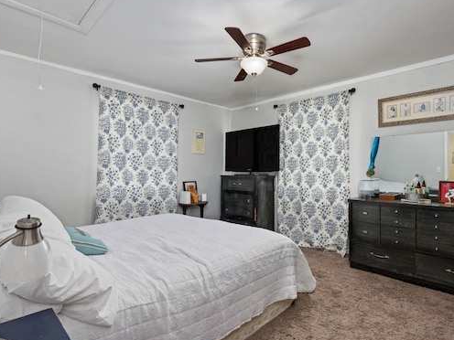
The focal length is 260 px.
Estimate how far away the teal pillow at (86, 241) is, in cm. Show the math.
Endpoints: (65, 228), (108, 251)
Real span ≈ 33.4 cm
Span in pixels = √((108 − 65)² + (251 − 228)²) = 49 px
Distance = focal length × real span ÷ span in pixels = 260 × 33.4 ÷ 49 = 177.2 cm
